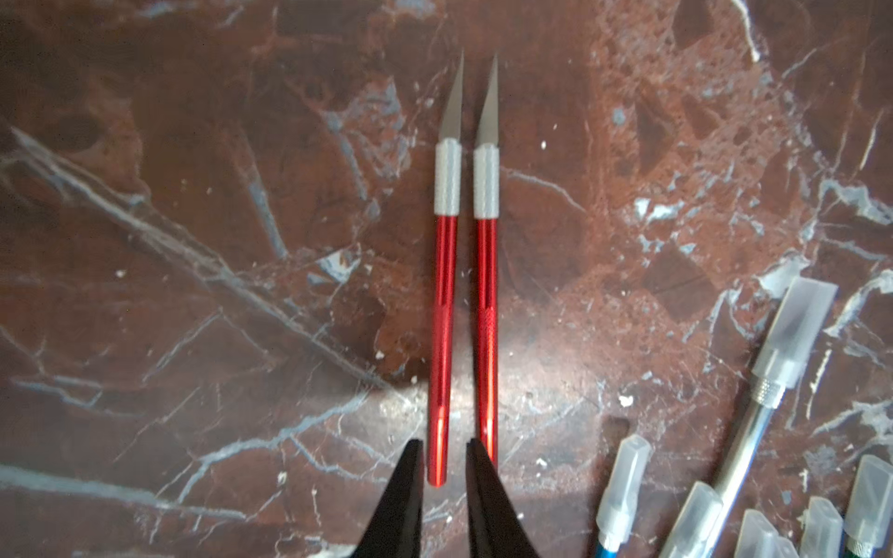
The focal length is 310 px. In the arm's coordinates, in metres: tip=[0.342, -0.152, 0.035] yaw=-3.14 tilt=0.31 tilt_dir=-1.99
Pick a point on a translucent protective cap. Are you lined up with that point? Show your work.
Translucent protective cap: pixel (618, 504)
Spot straight below the gripper: (437, 416)
Offset right in the image ≈ 0.073 m
Offset up in the image ≈ -0.040 m
Image right, in the arm's axes = (cos(yaw), sin(yaw)) = (cos(-3.14), sin(-3.14)) = (-1.000, -0.002)
Image up, in the arm's axes = (-sin(yaw), cos(yaw)) = (0.002, -1.000)
Move = offset right × image right + offset up × image up = 0.073 × (-1.000, -0.002) + (-0.040) × (0.002, -1.000) = (-0.073, 0.040) m
Goal = tip + move = (0.342, -0.152) + (-0.073, 0.040) = (0.269, -0.112) m
Length of the move = √((-0.073)² + 0.040²) = 0.083 m
Lined up (within 0.02 m)? 0.083 ≥ 0.02, so no
